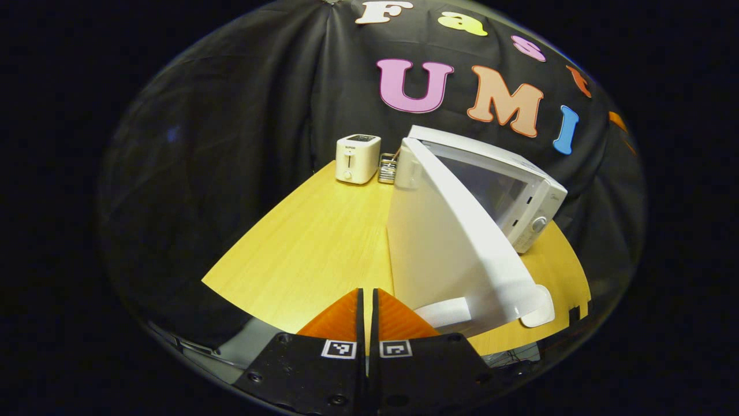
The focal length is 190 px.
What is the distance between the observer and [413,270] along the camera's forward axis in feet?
0.714

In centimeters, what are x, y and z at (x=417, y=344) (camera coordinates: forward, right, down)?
(6.3, 2.3, 7.1)

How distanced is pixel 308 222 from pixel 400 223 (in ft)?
0.806

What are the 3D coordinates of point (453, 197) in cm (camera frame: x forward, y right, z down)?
(14.8, 7.3, -1.4)

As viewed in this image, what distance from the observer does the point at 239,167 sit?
1.589 feet

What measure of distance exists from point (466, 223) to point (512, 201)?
1.259ft

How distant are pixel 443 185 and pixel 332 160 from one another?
77.4cm

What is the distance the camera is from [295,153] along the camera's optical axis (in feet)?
2.517

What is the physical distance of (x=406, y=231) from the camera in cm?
26.7

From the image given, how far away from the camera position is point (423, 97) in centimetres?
57.7

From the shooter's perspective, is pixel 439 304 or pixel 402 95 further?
pixel 402 95

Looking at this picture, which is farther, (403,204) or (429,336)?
(403,204)

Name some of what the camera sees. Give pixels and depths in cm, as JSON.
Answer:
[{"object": "microwave oven", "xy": [508, 190], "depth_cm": 38.0}, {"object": "toaster", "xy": [358, 159], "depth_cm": 56.1}, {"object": "desk", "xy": [305, 249], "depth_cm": 36.7}]

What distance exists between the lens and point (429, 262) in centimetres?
17.0

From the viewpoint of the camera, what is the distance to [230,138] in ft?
1.334

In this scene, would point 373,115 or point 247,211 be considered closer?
point 247,211

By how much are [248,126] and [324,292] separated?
596 millimetres

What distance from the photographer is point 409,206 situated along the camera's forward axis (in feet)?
0.846
